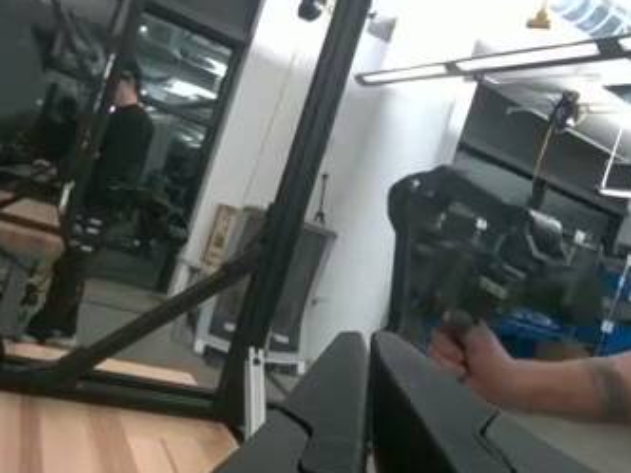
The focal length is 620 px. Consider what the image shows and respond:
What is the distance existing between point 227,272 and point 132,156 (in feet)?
7.235

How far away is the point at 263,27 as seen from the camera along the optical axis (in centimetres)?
450.6

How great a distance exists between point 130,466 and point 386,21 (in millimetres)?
3964

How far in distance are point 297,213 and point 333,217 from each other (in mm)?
3431

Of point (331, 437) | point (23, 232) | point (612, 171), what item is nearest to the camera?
point (331, 437)

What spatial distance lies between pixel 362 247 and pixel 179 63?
193.7 cm

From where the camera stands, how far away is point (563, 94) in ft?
15.505

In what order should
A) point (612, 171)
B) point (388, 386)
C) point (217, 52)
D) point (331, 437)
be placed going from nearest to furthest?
point (331, 437) → point (388, 386) → point (217, 52) → point (612, 171)

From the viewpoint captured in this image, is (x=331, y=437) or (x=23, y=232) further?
(x=23, y=232)

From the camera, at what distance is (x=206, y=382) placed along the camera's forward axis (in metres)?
0.890

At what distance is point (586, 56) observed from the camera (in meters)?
2.662

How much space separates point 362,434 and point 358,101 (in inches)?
170.13

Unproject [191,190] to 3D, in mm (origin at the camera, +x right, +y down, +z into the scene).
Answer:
(-921, -336, 4597)

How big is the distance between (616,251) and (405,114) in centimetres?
221.0

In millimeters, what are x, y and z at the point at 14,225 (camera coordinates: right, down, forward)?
(-944, -35, 1937)

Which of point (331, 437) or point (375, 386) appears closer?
point (331, 437)

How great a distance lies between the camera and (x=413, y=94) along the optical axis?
422.4cm

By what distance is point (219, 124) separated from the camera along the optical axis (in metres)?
4.579

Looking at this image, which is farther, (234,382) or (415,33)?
(415,33)

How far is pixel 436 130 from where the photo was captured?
4185mm

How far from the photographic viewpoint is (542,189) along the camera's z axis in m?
4.995

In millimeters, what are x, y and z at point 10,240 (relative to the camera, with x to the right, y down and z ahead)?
(-914, 12, 1852)

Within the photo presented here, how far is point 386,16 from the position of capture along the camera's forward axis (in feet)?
13.433
